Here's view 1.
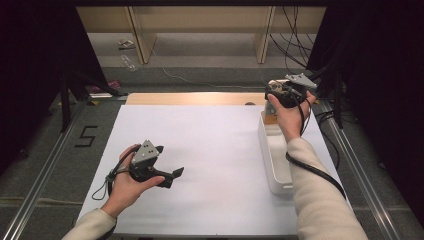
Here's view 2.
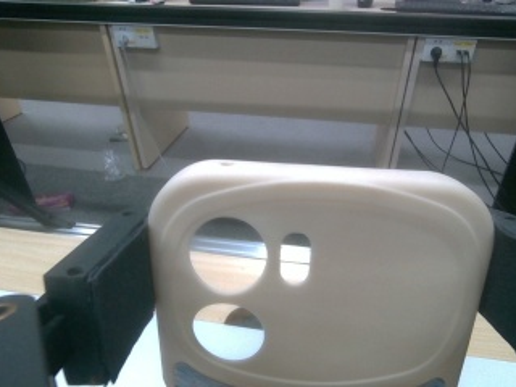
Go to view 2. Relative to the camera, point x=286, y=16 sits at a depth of 0.9 m.
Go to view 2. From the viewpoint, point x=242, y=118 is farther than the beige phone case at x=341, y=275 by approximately 2.3 m.
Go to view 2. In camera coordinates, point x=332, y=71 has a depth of 1.4 m.
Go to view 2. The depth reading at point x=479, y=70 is 1.2 m.
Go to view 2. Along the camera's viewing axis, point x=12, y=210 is 1.4 m out.
